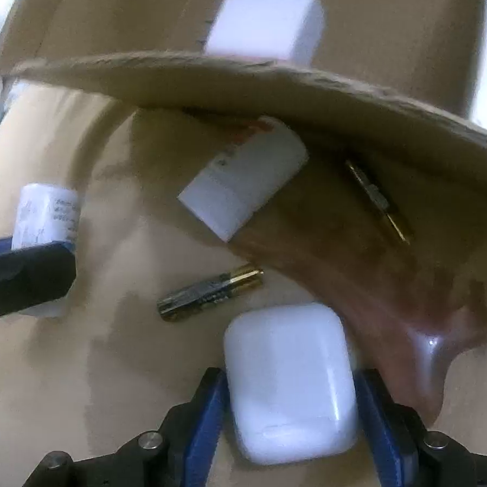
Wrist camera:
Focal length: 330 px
Q1. What depth does the camera see the white container at x=287, y=356 at? Don't use digits.
A1. ten centimetres

Q2. What gripper opening do I need for the white container at x=287, y=356? Don't use digits.
A2. four centimetres

